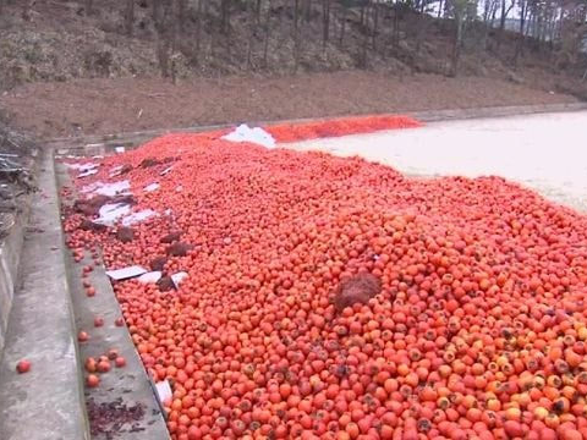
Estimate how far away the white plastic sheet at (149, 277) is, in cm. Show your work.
Opposite edges: (137, 277), (161, 277)
Actual span ≈ 18.0 cm
Span in the image = 161 - 137 = 24 px
Focal length ≈ 590 px
Depth = focal length × actual span / span in the image = 590 × 18.0 / 24 = 442.5 cm
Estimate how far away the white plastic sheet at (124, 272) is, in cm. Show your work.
Opposite edges: (108, 276), (146, 268)
Actual span ≈ 30.4 cm
Span in the image = √((146 - 108)² + (276 - 268)²) = 39 px
Depth = focal length × actual span / span in the image = 590 × 30.4 / 39 = 459.9 cm
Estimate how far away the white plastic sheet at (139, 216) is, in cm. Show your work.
Opposite edges: (121, 224), (155, 211)
Actual span ≈ 38.7 cm
Span in the image = √((155 - 121)² + (224 - 211)²) = 36 px
Depth = focal length × actual span / span in the image = 590 × 38.7 / 36 = 634.2 cm
